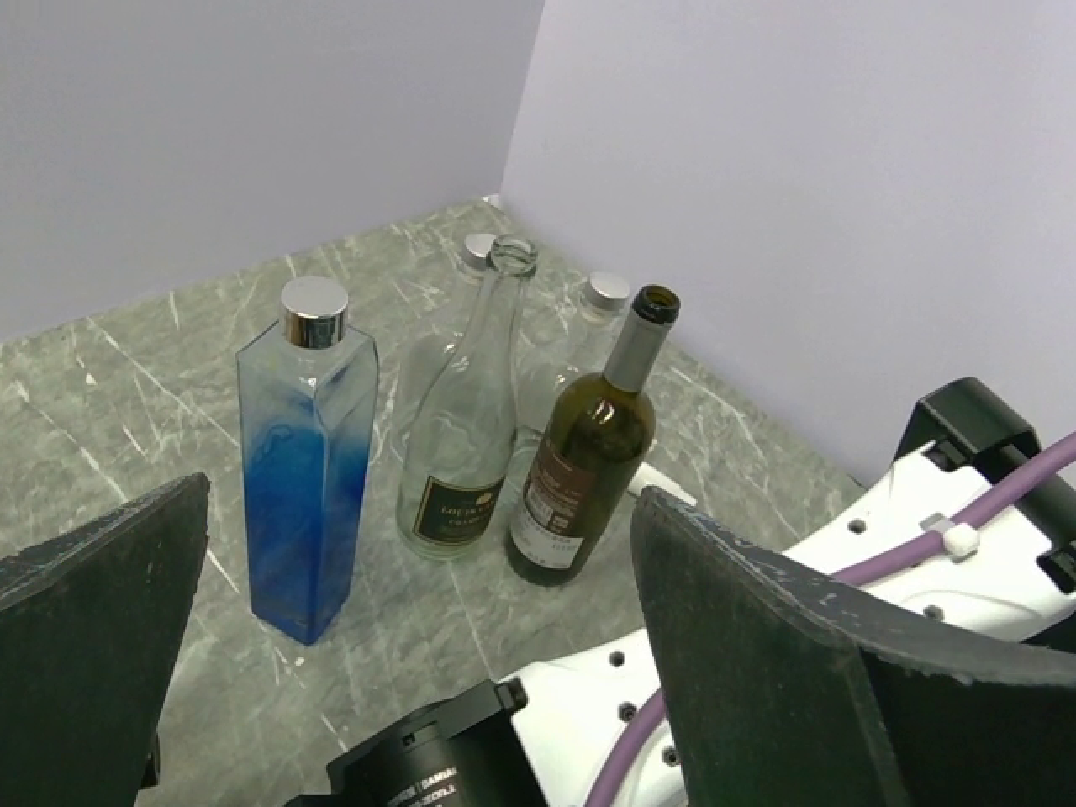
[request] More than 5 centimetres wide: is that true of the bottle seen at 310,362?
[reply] yes
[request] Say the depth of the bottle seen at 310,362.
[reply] Roughly 36.8 centimetres from the viewpoint.
